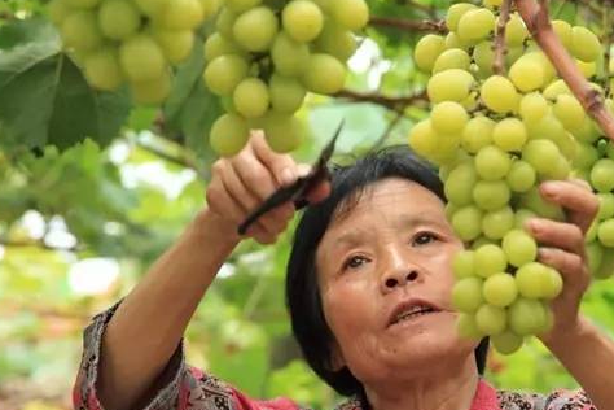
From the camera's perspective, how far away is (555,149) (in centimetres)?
112

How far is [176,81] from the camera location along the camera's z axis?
216cm

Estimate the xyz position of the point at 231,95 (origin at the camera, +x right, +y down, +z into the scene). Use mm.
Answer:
(-51, -74, 1026)

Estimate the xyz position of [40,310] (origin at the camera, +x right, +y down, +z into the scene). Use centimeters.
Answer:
(-81, 32, 463)

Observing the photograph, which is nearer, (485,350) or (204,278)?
(204,278)

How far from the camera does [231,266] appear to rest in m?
3.40

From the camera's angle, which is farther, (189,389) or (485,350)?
(485,350)

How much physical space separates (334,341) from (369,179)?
0.28 metres

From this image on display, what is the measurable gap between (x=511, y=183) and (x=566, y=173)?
5 cm

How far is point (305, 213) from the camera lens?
6.99ft

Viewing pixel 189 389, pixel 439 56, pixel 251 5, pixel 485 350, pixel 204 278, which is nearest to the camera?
pixel 251 5

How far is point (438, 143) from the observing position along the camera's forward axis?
1.15 metres

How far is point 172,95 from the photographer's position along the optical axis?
2207mm

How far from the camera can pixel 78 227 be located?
12.1 feet

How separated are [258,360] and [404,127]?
588 mm

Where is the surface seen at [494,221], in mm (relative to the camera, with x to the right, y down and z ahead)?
(140, 12, 1112)

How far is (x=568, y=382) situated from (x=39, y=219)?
147 centimetres

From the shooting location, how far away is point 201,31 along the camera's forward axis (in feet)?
5.48

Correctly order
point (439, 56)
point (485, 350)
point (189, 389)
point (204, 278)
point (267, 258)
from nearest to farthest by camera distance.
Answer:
1. point (439, 56)
2. point (204, 278)
3. point (189, 389)
4. point (485, 350)
5. point (267, 258)

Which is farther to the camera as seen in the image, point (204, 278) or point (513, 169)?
point (204, 278)

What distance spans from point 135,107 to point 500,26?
52.7 inches

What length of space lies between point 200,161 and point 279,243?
421 mm

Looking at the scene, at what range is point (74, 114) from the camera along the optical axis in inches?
84.6
